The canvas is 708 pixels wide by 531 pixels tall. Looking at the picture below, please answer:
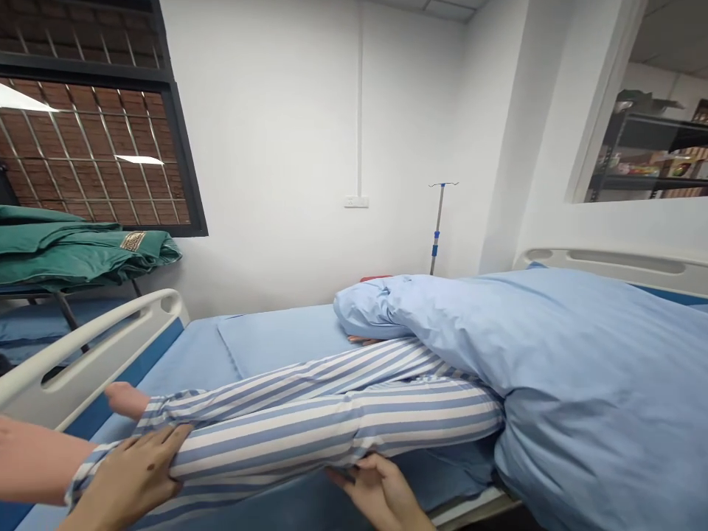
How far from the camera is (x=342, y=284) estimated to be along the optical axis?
5.771 feet

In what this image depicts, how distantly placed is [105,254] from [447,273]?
196.8 cm

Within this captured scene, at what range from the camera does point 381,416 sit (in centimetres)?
36.4

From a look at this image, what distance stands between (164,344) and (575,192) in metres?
2.218

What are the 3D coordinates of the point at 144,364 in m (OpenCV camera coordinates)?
(-0.673, 0.420, 0.701)

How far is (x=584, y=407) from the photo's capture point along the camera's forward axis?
13.80 inches

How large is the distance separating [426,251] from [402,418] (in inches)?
58.20

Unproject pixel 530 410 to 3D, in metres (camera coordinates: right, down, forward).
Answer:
(0.285, 0.311, 0.386)

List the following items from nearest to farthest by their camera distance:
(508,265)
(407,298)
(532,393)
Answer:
1. (532,393)
2. (407,298)
3. (508,265)

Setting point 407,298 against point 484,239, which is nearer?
point 407,298

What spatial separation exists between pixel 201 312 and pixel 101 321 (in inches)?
55.77

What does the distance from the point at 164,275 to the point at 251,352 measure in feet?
3.879

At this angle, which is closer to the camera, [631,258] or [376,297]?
[376,297]

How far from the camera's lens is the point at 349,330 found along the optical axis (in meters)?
0.895

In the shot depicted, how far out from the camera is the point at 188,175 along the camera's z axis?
1.282m

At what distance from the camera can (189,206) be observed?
4.492ft

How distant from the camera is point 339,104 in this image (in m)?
1.358

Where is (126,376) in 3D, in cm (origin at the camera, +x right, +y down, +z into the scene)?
(-64.7, 41.9, 61.8)

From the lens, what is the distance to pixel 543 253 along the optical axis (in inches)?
57.88

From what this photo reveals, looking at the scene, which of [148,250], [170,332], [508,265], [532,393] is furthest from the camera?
[508,265]

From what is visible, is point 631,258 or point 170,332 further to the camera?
point 631,258

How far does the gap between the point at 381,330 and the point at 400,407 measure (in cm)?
40.3

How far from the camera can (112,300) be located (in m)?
1.257
